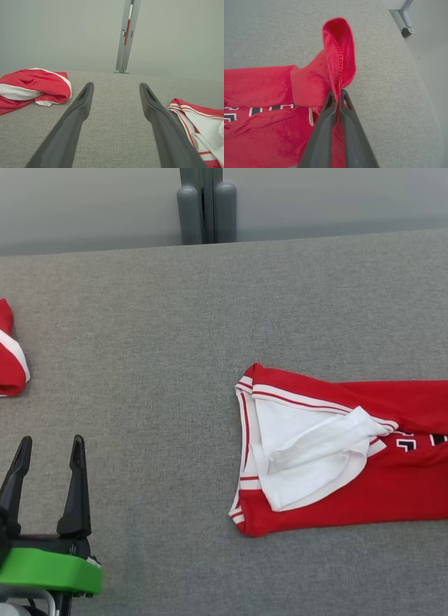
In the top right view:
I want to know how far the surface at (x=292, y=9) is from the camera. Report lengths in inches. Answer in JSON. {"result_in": 10.2}
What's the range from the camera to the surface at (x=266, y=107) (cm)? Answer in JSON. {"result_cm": 17.1}
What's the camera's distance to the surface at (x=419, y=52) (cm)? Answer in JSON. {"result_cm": 80.7}
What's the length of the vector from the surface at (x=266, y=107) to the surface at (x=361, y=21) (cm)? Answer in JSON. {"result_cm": 27.2}
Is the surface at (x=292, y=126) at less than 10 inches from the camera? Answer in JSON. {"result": true}
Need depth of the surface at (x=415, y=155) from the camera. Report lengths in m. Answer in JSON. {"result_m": 0.193}
